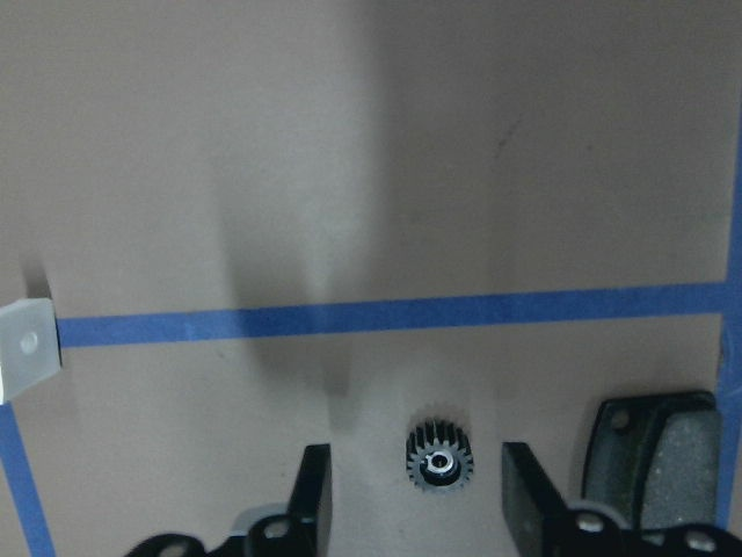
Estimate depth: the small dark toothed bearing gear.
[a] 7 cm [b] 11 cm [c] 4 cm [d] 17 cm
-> [d] 17 cm
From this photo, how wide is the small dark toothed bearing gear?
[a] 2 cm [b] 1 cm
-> [a] 2 cm
